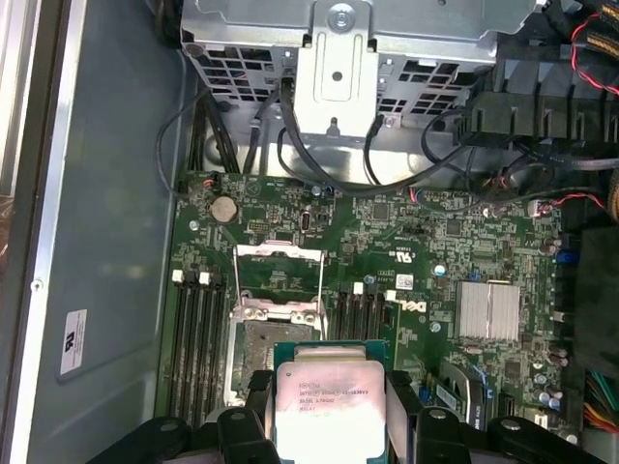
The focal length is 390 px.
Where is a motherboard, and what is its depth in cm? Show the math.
Location: (280, 260)
Edge pixels: (166, 298), (553, 308)
Span in the image = √((553 − 166)² + (308 − 298)²) = 387 px
Real span ≈ 30.0 cm
Depth = focal length × real span ÷ span in the image = 390 × 30.0 ÷ 387 = 30.2 cm
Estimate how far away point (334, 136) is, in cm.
22.7
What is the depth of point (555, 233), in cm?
29.8
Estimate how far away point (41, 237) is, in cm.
15.5
